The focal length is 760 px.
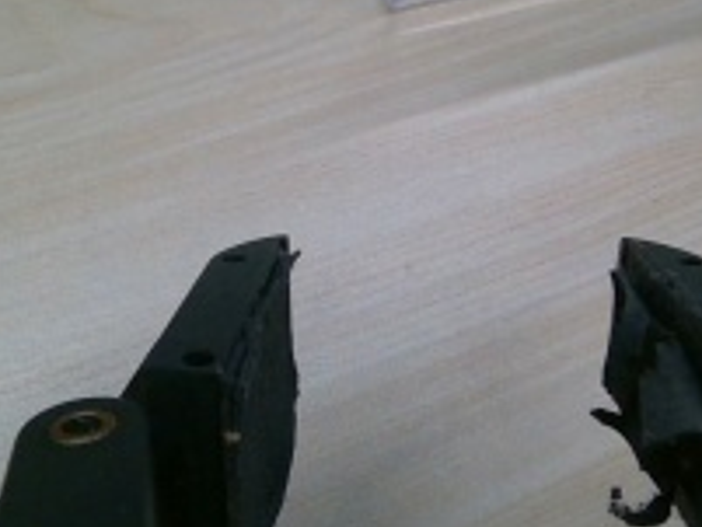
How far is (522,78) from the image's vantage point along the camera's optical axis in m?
0.189

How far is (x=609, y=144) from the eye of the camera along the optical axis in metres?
0.181

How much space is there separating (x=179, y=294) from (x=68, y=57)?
6.6cm

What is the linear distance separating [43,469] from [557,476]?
0.098m

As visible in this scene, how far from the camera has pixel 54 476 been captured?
0.207 feet

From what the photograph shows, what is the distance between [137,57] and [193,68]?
0.013 m

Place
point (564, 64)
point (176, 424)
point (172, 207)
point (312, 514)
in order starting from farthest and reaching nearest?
point (564, 64) → point (172, 207) → point (312, 514) → point (176, 424)

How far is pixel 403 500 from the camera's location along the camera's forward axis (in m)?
0.130

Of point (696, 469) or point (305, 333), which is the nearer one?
point (696, 469)

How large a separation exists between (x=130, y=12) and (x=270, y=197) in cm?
6.2

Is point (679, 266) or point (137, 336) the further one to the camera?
point (137, 336)

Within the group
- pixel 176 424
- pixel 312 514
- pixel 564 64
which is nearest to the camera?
pixel 176 424

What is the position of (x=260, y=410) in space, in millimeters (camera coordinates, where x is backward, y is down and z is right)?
(-82, 16, -10)

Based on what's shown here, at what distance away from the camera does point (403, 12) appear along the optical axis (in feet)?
0.640

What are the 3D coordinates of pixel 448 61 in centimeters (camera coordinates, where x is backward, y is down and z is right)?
(-18.8, -5.1, 2.5)

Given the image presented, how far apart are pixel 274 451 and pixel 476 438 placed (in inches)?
2.32

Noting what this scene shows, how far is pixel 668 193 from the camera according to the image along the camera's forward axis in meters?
0.175

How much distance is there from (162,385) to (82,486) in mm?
13

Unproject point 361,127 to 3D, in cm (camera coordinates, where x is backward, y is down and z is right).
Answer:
(-17.3, -3.1, 0.3)

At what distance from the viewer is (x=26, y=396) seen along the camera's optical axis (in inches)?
5.18

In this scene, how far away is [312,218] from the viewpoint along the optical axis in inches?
6.22

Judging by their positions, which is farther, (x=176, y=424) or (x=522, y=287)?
(x=522, y=287)

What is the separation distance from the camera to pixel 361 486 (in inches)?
5.13
